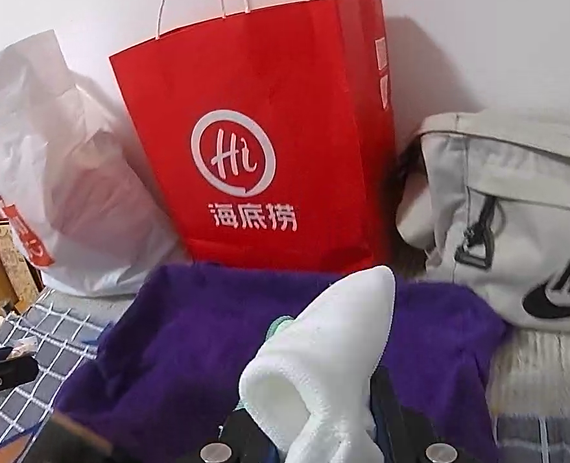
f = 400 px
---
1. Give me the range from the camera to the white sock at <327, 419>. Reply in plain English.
Measured from the camera, the white sock at <327, 419> is 80 millimeters away.
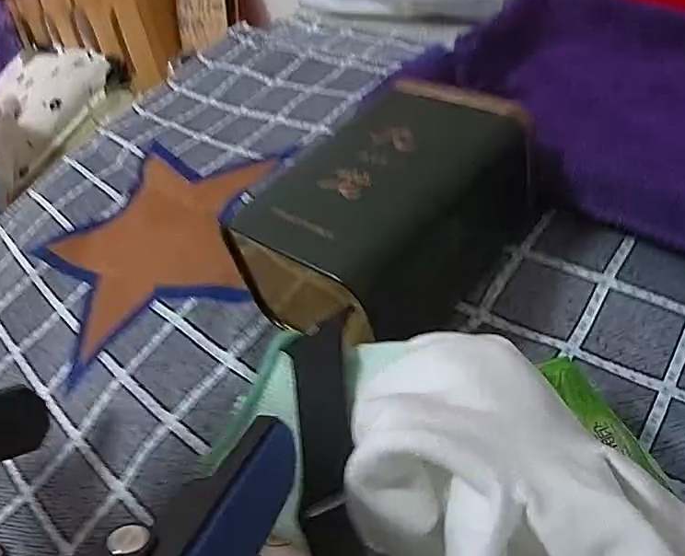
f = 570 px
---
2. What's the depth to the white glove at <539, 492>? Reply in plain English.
The depth of the white glove at <539, 492> is 97 millimeters.
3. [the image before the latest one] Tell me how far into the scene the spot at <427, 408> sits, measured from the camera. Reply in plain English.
From where the picture was taken, the spot at <427, 408> is about 261 millimeters away.
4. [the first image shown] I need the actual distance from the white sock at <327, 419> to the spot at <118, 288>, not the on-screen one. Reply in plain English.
The segment joining the white sock at <327, 419> and the spot at <118, 288> has a length of 421 millimeters.
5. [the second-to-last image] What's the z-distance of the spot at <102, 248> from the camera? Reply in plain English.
The picture puts the spot at <102, 248> at a depth of 417 millimeters.
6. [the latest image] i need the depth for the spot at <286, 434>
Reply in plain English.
Seen from the camera, the spot at <286, 434> lies at a depth of 109 millimeters.
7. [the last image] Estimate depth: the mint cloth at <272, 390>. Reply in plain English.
The camera sees the mint cloth at <272, 390> at a depth of 186 millimeters.
